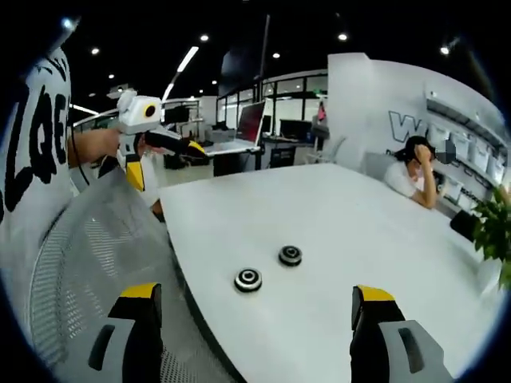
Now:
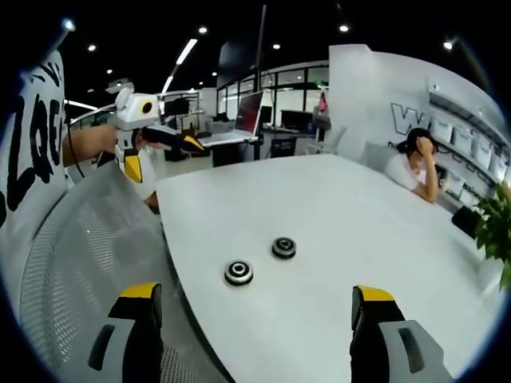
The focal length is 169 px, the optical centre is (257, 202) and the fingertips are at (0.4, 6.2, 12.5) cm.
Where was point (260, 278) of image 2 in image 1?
[269, 285]
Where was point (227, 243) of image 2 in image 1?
[232, 252]
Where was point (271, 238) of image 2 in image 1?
[278, 246]
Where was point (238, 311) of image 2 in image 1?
[248, 318]
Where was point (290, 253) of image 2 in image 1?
[296, 260]
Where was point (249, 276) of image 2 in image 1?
[258, 283]
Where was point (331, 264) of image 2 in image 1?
[335, 271]
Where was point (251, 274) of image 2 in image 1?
[260, 281]
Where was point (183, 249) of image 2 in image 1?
[190, 257]
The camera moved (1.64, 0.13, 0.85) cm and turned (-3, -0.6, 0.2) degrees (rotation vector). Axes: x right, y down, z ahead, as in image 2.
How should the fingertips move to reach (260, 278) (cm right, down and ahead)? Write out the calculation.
In image 1: (269, 285)
Lens distortion: too large to triangulate
Depth by eye: about 24.6 cm
Right of the camera: about 0.5 cm
Down from the camera: about 11.8 cm
From the fingertips = (right, down, depth) - fingertips = (0.5, 11.8, 24.6) - (0.4, 6.2, 12.5) = (0.1, 5.6, 12.1) cm
Is that point where the fingertips would close? no
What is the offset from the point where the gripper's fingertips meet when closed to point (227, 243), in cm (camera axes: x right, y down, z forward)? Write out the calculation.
In image 1: (232, 252)
Lens distortion: small
Corrected for the turn = (232, 252) rotated by (3, 0.6, -0.2) degrees = (234, 243)
Parallax in x = 234 - 227 = 7 px, too small to triangulate
Depth by eye: about 30.7 cm
Right of the camera: about -5.7 cm
Down from the camera: about 7.7 cm
From the fingertips = (right, down, depth) - fingertips = (-5.7, 7.7, 30.7) - (0.4, 6.2, 12.5) = (-6.1, 1.5, 18.2) cm
Is that point where the fingertips would close? no
